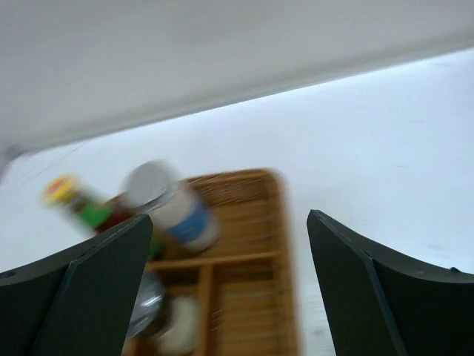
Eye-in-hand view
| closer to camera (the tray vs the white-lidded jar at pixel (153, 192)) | white-lidded jar |
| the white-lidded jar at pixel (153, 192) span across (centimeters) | 7 |
